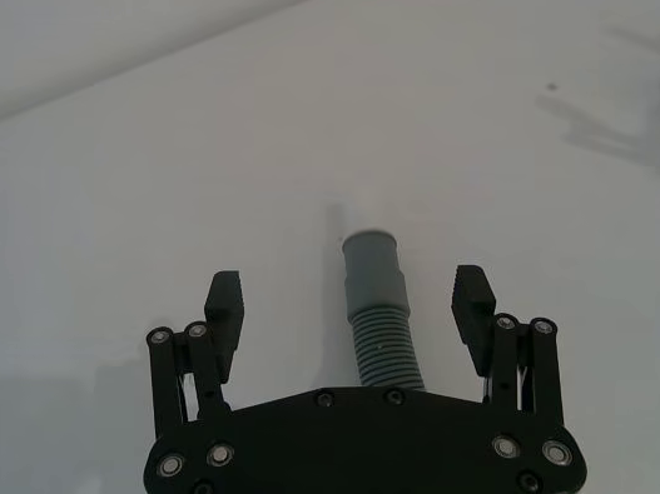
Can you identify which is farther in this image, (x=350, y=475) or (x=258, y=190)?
(x=258, y=190)

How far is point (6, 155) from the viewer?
0.303 meters

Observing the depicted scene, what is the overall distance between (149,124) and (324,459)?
269mm

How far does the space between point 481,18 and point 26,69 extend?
32.8 centimetres

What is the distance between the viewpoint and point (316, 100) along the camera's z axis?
12.37 inches

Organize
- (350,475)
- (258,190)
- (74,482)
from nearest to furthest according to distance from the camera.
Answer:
1. (350,475)
2. (74,482)
3. (258,190)

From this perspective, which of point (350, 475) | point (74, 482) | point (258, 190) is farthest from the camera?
point (258, 190)

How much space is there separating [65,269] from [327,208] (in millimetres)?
141

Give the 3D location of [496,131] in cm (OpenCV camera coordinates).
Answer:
(10.4, -7.2, 30.4)

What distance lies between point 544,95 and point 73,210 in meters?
0.302

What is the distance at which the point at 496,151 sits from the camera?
295 millimetres

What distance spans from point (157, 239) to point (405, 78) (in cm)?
19.0

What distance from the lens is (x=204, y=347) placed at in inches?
5.58

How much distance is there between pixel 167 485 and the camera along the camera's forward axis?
0.308 ft

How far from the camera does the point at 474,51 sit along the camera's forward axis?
0.342 meters

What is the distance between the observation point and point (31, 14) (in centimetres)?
31.0

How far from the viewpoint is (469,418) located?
0.349 ft

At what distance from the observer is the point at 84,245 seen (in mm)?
264

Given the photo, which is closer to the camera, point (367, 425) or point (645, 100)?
point (367, 425)

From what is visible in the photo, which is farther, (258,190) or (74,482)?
(258,190)

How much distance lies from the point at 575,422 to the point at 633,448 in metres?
0.025

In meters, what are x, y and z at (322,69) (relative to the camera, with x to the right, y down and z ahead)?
(-0.005, -0.120, 0.329)

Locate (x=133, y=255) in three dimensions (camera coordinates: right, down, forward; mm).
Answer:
(-104, 4, 260)
